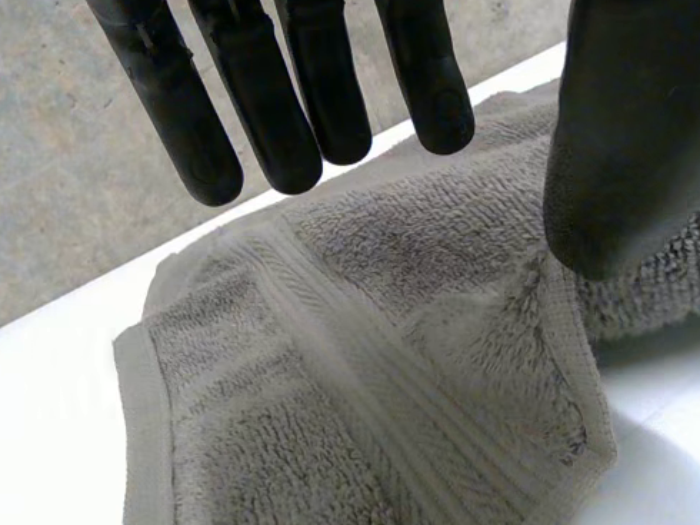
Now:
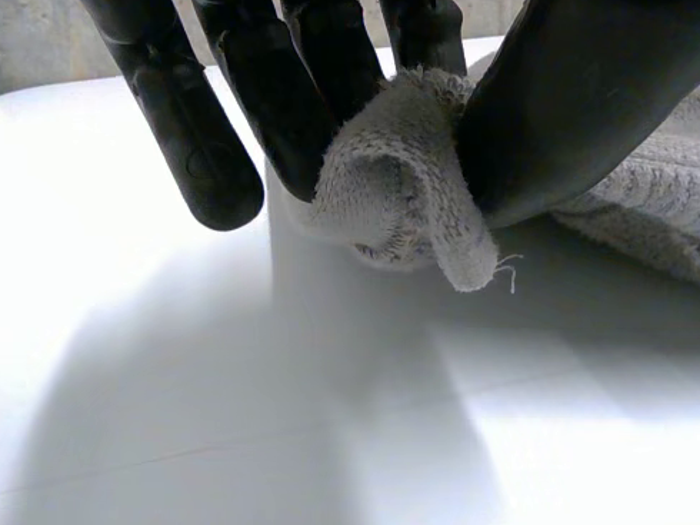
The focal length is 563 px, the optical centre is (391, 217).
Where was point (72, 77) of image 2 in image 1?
out of view
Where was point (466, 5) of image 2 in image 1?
hidden
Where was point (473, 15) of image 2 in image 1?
hidden
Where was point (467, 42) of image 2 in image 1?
hidden
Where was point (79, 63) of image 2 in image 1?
out of view
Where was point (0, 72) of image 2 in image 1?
out of view
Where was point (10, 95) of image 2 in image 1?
out of view
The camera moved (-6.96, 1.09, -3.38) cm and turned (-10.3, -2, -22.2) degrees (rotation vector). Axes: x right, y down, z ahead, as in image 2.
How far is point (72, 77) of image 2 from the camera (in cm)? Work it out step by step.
In image 1: out of view, so can't triangulate
Estimated depth ~ 58.4 cm
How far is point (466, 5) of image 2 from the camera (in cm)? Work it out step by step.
In image 1: hidden, so can't triangulate
Estimated depth ~ 64.9 cm
